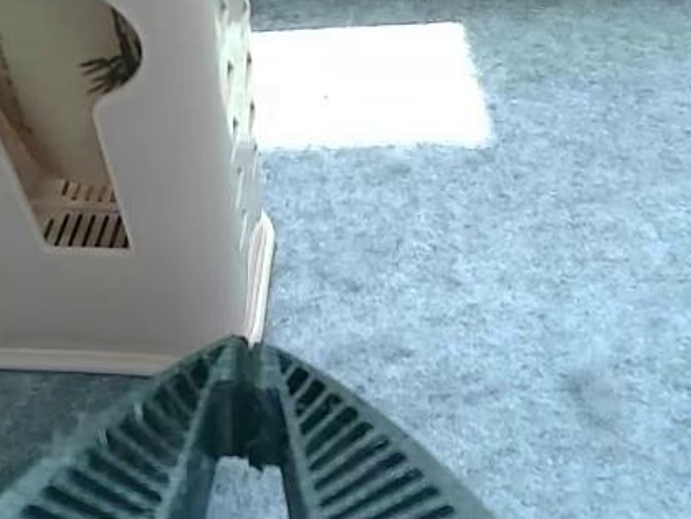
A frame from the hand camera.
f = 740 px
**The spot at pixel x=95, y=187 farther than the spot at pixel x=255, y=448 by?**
54 mm

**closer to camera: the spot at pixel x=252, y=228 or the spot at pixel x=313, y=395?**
the spot at pixel x=313, y=395

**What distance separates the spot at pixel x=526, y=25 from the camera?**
354 mm

